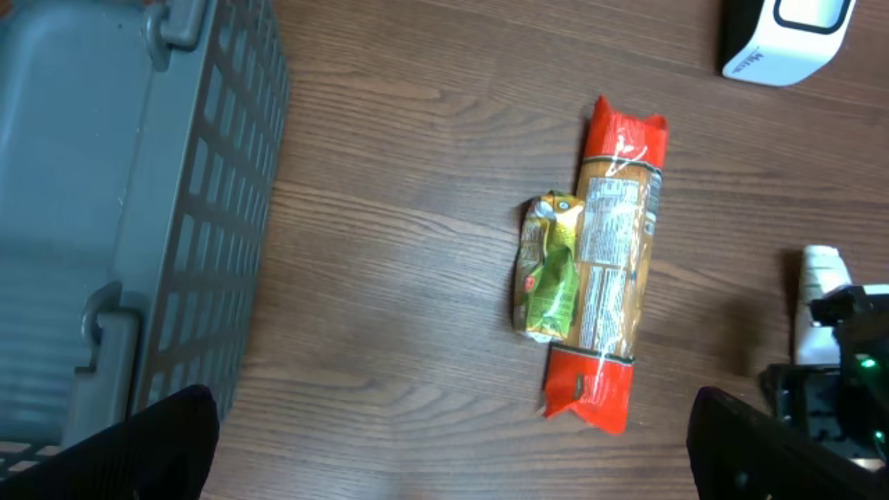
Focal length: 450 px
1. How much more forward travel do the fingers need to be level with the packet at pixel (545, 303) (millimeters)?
255
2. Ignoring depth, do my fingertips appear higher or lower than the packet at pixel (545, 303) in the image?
lower
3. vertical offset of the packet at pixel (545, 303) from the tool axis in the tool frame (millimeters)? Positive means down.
137
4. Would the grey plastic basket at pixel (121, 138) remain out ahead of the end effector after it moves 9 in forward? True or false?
true
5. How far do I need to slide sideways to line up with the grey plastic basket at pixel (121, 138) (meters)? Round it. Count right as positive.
-0.30
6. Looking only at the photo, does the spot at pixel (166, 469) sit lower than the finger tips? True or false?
true
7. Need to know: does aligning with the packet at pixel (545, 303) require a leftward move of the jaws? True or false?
false
